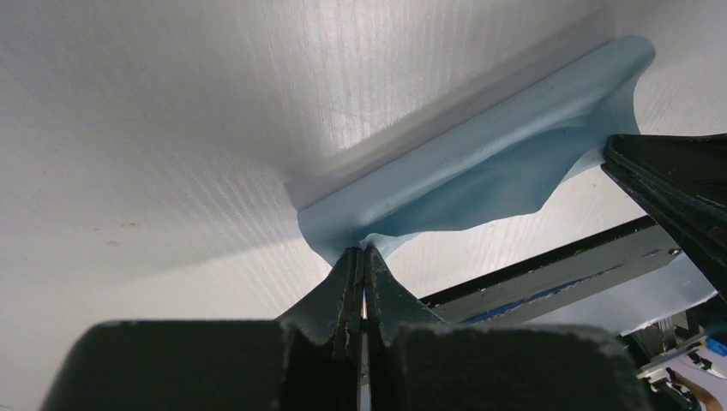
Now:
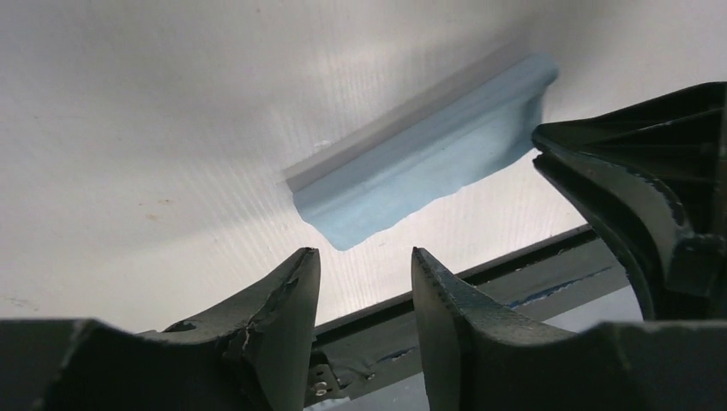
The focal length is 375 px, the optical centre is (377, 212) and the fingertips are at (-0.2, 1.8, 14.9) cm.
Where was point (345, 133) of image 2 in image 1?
[370, 132]
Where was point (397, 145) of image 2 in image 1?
[432, 153]
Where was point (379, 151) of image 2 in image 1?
[410, 160]
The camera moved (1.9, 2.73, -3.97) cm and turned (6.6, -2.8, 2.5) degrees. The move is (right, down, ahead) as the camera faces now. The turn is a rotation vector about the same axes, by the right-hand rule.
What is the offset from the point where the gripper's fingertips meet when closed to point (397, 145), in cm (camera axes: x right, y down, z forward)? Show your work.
Match in image 1: (432, 153)
Lens distortion: small
Corrected for the turn = (432, 153) rotated by (-6.6, 2.8, -2.5) degrees = (448, 194)
Disparity in x = 448 - 397 = 51 px
Pixels from centre = 448 - 377 = 71 px
Depth = (focal length · move right - pixels from centre · move ahead) / disparity = (375 · 1.9 - 71 · (-3.97)) / 51 = (712.5 - (-281.87)) / 51 = 994.37 / 51 = 19.5 cm
Right of the camera = (x - centre x) · depth / focal length = (397 - 377) · 19.5 / 375 = 1.0 cm
Down from the camera = (y - centre y) · depth / focal length = (145 - 212) · 19.5 / 375 = -3.5 cm
From the fingertips = (right, down, depth) - fingertips = (1.0, -3.5, 19.5) - (-0.2, 1.8, 14.9) = (1.2, -5.3, 4.6) cm
Between the fingers? no
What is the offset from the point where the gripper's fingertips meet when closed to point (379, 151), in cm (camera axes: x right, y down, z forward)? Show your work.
Match in image 1: (410, 160)
Lens distortion: small
Corrected for the turn = (410, 160) rotated by (-6.6, 2.8, -2.5) degrees = (427, 202)
Disparity in y = 202 - 151 = 51 px
Pixels from centre = 202 - 212 = -10 px
Depth = (focal length · move down - pixels from centre · move ahead) / disparity = (375 · 2.73 - (-10) · (-3.97)) / 51 = (1023.75 - 39.7) / 51 = 984.05 / 51 = 19.3 cm
Right of the camera = (x - centre x) · depth / focal length = (379 - 377) · 19.3 / 375 = 0.1 cm
Down from the camera = (y - centre y) · depth / focal length = (151 - 212) · 19.3 / 375 = -3.1 cm
From the fingertips = (right, down, depth) - fingertips = (0.1, -3.1, 19.3) - (-0.2, 1.8, 14.9) = (0.3, -4.9, 4.4) cm
Between the fingers? no
